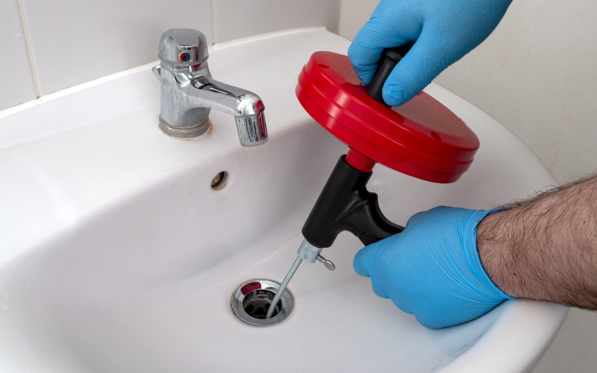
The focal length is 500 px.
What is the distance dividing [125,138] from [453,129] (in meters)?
0.34

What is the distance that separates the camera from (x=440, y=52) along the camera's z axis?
1.40 ft

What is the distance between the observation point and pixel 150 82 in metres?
0.60

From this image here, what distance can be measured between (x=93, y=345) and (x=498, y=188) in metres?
0.44

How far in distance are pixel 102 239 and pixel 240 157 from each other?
0.17 metres

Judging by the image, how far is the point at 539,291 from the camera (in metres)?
0.39

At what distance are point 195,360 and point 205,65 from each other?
292 millimetres

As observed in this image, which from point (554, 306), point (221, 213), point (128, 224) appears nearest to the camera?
point (554, 306)

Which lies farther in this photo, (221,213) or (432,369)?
(221,213)

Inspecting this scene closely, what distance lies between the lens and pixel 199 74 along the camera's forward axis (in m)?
0.49

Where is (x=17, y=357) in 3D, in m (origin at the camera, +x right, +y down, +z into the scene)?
(-0.19, 0.11, 0.33)

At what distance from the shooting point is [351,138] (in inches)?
17.2

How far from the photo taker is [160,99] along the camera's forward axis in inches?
23.2

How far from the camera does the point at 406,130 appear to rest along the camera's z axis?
424 mm

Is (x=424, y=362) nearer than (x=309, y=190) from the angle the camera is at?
Yes

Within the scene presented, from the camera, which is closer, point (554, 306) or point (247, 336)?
point (554, 306)

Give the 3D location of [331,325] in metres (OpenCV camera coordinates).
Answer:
(0.04, 0.15, 0.55)

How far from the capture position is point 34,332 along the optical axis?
37cm

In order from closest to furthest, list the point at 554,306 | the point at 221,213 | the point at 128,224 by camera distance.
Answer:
1. the point at 554,306
2. the point at 128,224
3. the point at 221,213

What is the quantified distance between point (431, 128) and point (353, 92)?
0.09 meters

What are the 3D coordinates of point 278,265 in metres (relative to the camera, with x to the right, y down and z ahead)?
(-0.03, 0.10, 0.63)

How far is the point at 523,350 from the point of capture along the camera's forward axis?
37cm

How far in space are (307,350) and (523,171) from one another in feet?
1.01
